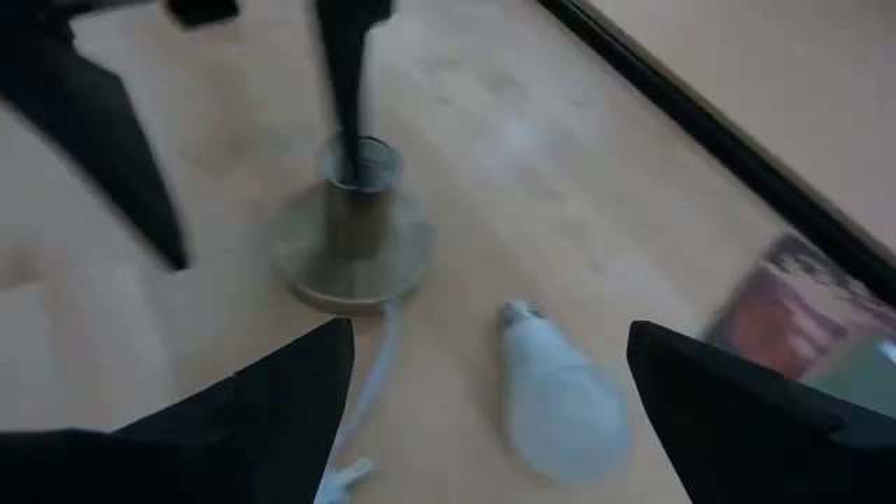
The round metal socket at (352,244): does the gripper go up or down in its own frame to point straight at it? Down
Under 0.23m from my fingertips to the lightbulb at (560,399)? Yep
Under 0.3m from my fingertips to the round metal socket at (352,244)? Yep
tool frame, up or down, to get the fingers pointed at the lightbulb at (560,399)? Down
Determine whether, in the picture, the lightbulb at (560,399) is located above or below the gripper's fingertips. Below
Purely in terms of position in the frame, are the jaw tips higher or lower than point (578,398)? Higher
